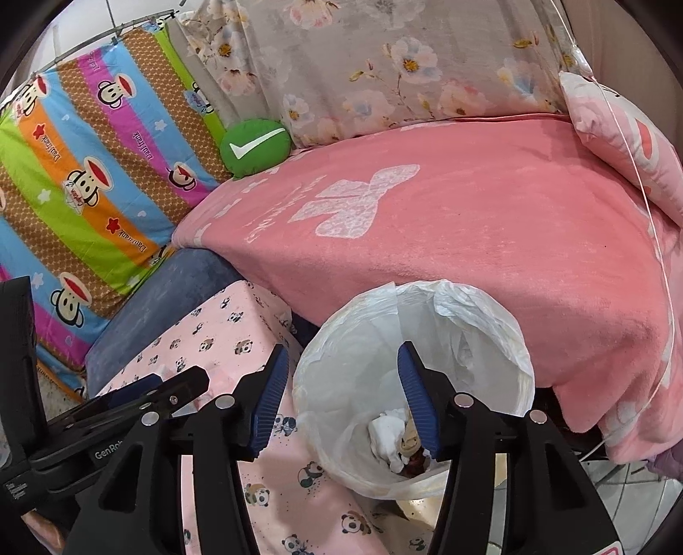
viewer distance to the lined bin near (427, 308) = 32 cm.
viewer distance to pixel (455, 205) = 37 cm.
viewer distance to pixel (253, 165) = 109 cm.
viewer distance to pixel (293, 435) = 25 cm.
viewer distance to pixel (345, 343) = 34 cm.
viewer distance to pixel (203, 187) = 105 cm.
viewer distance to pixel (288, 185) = 75 cm.
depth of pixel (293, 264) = 48 cm.
